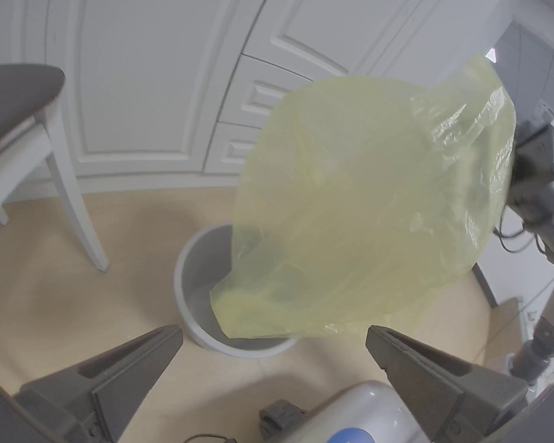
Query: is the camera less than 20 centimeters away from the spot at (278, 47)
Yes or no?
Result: No
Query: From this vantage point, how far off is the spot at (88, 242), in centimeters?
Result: ~29.9 centimeters
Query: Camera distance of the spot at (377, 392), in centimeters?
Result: ~26.4 centimeters
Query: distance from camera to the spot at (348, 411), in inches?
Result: ~9.0 inches
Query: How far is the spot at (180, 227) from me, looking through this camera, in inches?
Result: ~22.2 inches
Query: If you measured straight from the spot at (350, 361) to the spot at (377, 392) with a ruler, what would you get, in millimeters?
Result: ~303 millimeters
